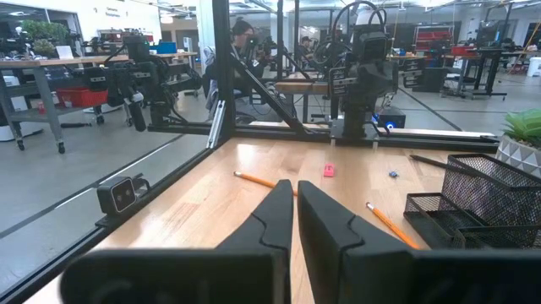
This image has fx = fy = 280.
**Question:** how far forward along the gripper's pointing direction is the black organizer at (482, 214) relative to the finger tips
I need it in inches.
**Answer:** 8.0 inches

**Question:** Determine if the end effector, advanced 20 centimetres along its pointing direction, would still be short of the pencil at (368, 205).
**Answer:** Yes

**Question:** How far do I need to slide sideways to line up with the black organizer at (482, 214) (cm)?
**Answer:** Right by 26.1 centimetres

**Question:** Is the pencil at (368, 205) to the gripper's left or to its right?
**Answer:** Right

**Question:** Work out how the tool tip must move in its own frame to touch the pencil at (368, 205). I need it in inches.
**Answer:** Right by 5.9 inches, then down by 7.2 inches, then forward by 11.4 inches

